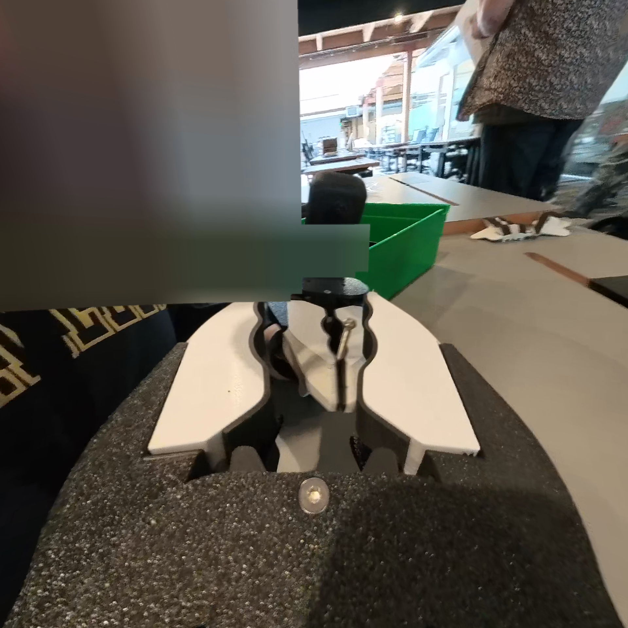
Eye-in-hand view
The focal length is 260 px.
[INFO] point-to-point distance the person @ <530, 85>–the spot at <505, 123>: 13.1 cm
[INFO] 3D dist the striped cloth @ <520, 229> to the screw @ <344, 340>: 57.3 cm
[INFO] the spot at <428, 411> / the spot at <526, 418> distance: 21.5 cm
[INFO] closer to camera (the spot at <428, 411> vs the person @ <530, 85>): The spot at <428, 411>
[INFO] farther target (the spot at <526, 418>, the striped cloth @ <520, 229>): The striped cloth @ <520, 229>
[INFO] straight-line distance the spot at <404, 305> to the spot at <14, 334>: 38.3 cm
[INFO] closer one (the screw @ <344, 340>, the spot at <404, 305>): The screw @ <344, 340>
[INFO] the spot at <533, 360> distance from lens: 26.6 cm
